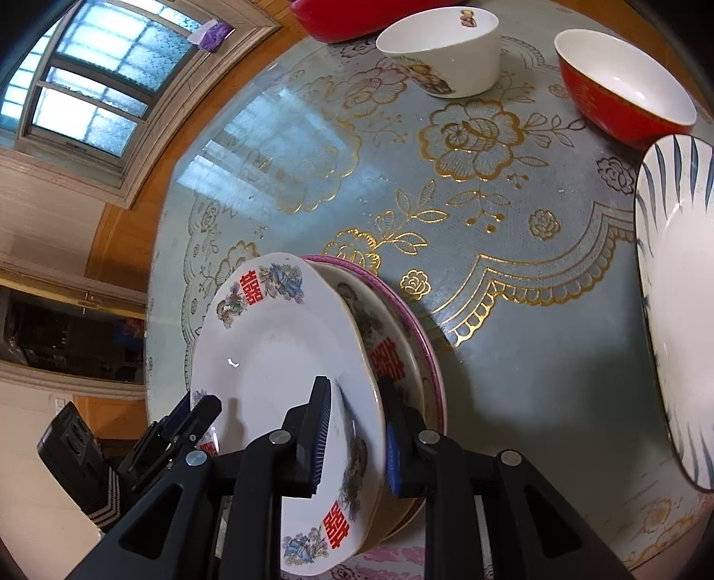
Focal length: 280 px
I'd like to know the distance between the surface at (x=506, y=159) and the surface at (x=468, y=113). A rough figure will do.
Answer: 6cm.
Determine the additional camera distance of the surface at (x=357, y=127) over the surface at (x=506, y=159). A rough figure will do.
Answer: 8cm.
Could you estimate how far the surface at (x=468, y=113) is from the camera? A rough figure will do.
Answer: 16cm.
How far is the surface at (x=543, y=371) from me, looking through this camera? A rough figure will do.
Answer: 12cm.
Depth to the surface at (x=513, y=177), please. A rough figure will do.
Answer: 14cm.
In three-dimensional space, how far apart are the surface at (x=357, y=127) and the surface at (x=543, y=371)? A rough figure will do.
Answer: 26cm.
